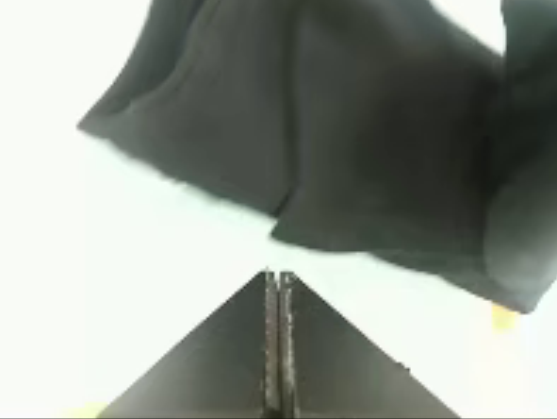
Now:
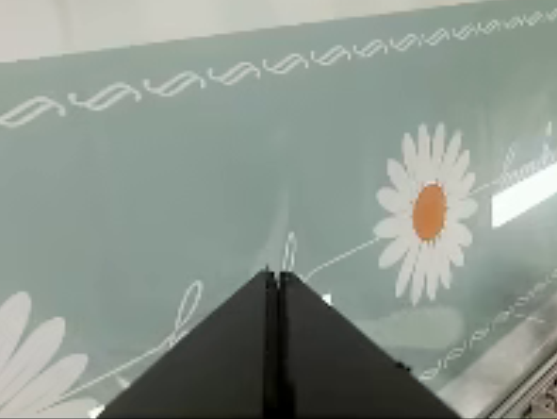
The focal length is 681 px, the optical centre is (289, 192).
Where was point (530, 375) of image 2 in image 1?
out of view
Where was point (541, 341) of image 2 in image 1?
out of view
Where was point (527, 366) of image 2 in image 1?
out of view
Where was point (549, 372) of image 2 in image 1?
out of view
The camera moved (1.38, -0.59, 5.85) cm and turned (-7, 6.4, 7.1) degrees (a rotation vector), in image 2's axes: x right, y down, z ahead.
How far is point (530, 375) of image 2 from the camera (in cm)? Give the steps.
In image 1: out of view, so can't triangulate
Estimated depth ≈ 57.4 cm
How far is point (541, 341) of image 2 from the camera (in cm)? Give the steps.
In image 1: out of view, so can't triangulate
Estimated depth ≈ 58.1 cm
